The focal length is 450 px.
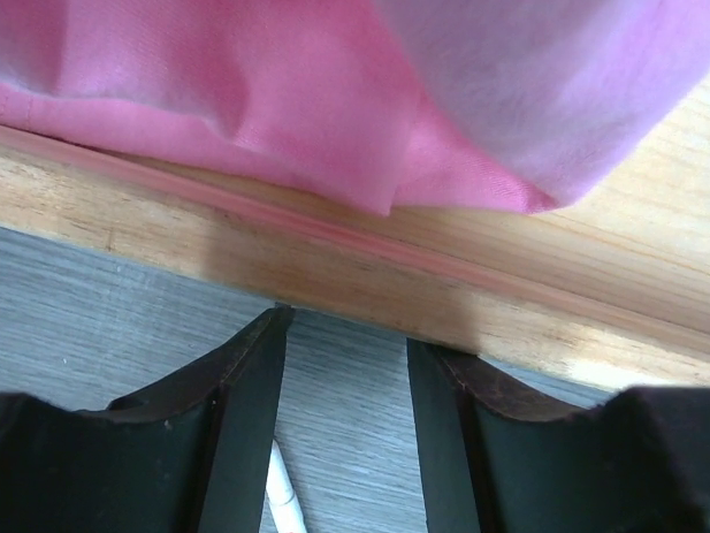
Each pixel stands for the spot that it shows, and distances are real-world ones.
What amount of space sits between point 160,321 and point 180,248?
0.066 m

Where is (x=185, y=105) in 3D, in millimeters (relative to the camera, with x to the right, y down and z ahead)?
(-46, -44, 122)

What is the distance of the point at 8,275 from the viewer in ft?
0.461

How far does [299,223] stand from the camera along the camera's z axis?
9.8 cm

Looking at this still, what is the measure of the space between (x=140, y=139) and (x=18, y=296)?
0.221 feet

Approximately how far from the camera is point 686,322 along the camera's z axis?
6.11 inches

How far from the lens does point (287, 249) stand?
0.094m

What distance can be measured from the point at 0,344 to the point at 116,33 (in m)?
0.106

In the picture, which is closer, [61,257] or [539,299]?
[539,299]

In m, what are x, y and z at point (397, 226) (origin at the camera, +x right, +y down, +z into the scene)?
(0.013, -0.013, 0.141)

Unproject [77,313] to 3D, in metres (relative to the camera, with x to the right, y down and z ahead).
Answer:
(-0.090, 0.015, 0.144)

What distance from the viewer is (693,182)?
0.476 ft

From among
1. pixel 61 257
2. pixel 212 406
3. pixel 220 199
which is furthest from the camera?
pixel 61 257

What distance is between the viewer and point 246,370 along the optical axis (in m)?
0.095

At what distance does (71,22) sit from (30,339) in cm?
9.8

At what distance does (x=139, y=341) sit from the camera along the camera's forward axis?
148 mm

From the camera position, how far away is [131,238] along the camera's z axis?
0.091 m

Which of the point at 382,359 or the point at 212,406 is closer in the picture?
the point at 212,406

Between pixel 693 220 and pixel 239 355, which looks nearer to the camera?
pixel 239 355

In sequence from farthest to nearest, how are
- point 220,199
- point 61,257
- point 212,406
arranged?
point 61,257 → point 220,199 → point 212,406

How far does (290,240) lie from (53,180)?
0.048 meters

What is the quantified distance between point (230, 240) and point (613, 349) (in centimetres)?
9.0

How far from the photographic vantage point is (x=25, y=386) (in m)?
0.148
